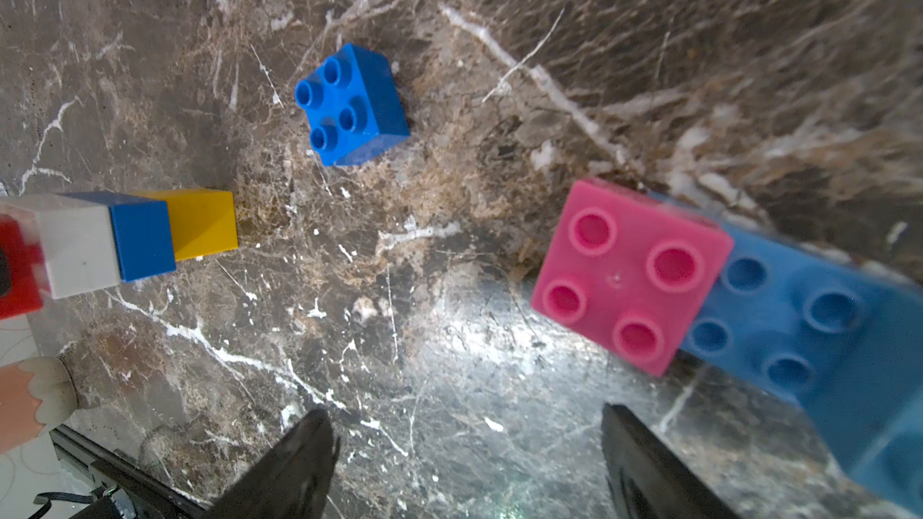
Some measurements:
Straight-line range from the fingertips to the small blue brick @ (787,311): eight centimetres.
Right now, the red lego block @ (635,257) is six centimetres from the gripper tips.
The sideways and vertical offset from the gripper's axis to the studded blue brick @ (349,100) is four centimetres left and seven centimetres up.
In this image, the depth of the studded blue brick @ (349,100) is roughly twelve centimetres.
